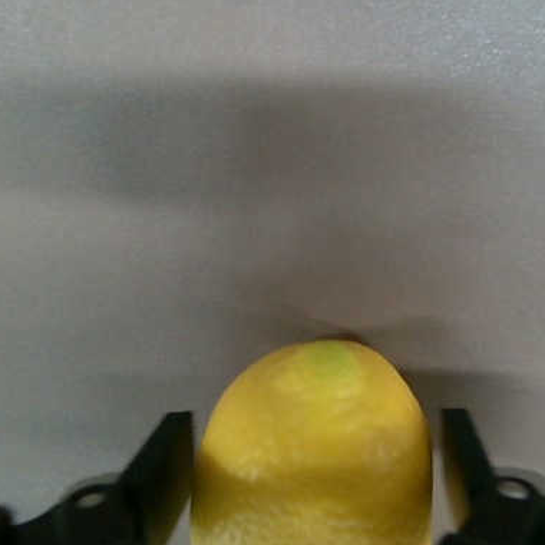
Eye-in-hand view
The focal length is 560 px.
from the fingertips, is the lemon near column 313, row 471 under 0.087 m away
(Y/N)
Y
